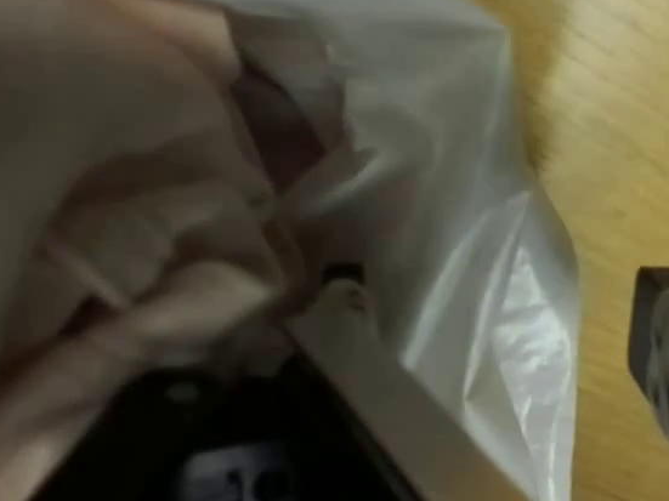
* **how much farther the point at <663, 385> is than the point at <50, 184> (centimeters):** 3.8
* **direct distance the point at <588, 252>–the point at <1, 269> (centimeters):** 13.8
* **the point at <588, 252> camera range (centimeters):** 20.6
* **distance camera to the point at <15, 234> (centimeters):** 11.3
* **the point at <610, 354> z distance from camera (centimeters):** 22.7
